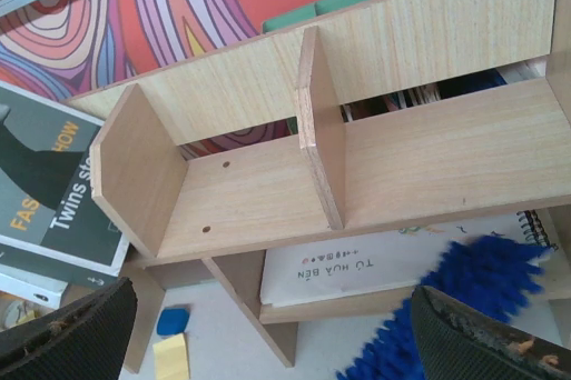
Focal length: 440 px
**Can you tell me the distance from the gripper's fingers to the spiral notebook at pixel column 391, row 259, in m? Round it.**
around 0.33 meters

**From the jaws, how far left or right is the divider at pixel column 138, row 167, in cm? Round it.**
left by 13 centimeters

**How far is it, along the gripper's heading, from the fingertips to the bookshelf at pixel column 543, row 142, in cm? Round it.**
around 20 centimeters

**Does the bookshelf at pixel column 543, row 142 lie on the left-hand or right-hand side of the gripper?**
right

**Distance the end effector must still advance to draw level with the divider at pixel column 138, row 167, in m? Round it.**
around 0.24 meters

